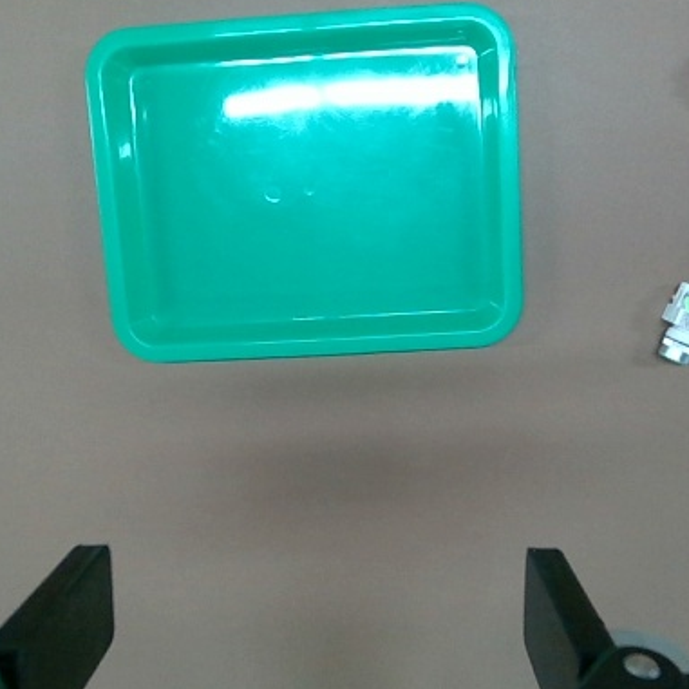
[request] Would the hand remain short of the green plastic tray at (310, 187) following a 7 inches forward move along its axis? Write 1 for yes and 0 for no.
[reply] 1
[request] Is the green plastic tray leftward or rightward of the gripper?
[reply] It's left for the green plastic tray.
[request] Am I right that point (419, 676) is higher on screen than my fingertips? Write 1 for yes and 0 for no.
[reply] 0.
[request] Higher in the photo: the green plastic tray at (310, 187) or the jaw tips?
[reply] In the photo, the green plastic tray at (310, 187) appears higher than the jaw tips.
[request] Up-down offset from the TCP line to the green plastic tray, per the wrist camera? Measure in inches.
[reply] A correction of 4.6 inches up.
